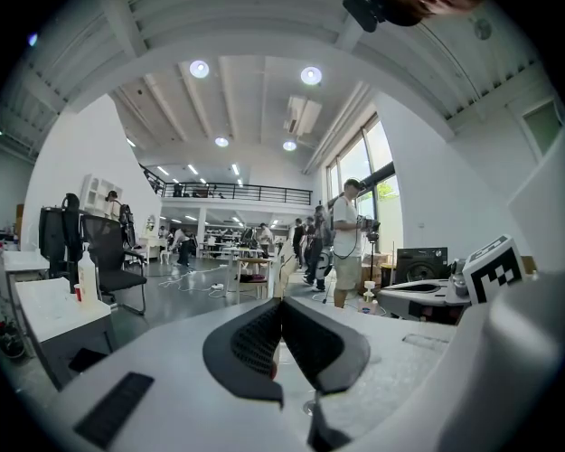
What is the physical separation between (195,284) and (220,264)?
2.312m

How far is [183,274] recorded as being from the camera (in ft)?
8.949

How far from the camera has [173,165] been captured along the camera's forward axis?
5721 mm

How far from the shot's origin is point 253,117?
4.863m

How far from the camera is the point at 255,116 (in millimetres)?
4808

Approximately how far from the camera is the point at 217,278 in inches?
107.86

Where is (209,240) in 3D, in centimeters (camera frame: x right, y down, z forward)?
(-293.0, 55.5, 508.6)

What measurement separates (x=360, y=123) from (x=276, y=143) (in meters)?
4.014

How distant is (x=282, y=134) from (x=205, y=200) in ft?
14.885

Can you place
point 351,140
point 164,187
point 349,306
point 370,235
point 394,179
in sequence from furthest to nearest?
point 164,187 > point 351,140 > point 394,179 > point 370,235 > point 349,306

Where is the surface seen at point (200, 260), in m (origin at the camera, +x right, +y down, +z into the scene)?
(-3.194, 1.345, 4.765)

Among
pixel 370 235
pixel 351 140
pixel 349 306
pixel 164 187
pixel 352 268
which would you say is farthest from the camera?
pixel 164 187

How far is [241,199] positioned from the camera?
19.403 ft

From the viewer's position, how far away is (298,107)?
3.562 metres

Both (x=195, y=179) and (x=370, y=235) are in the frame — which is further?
(x=195, y=179)

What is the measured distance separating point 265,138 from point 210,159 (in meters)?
2.878

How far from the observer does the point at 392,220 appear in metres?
2.621

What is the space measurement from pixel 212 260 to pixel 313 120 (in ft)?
21.058

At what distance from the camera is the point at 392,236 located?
2586 millimetres

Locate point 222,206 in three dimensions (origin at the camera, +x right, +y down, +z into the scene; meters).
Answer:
(-2.624, -0.864, 5.726)

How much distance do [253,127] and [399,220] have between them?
6.486 meters

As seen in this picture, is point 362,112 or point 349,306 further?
point 362,112

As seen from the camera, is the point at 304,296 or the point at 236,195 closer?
the point at 304,296
